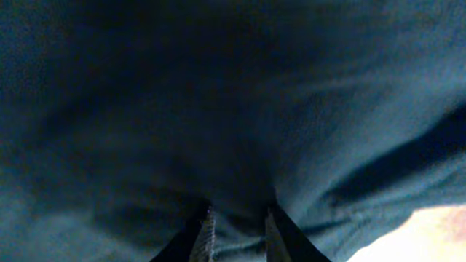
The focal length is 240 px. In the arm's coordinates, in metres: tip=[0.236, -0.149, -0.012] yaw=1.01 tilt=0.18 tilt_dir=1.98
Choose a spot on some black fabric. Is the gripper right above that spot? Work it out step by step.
Black fabric: at (240, 104)
Where the gripper would land: (232, 211)
Offset right in the picture ≈ 0.003 m
Offset up in the picture ≈ 0.046 m
Picture right, in the arm's axes = (cos(yaw), sin(yaw)) = (cos(1.01), sin(1.01)) = (0.532, 0.847)
Picture up, in the arm's axes = (-sin(yaw), cos(yaw)) = (-0.847, 0.532)
Move = offset right × picture right + offset up × picture up = 0.003 × (0.532, 0.847) + 0.046 × (-0.847, 0.532) = (-0.037, 0.027) m
Target = tip + move = (0.236, -0.149) + (-0.037, 0.027) = (0.199, -0.122) m
Length of the move = √((-0.037)² + 0.027²) = 0.046 m
Lined up (within 0.02 m)? 0.046 ≥ 0.02, so no
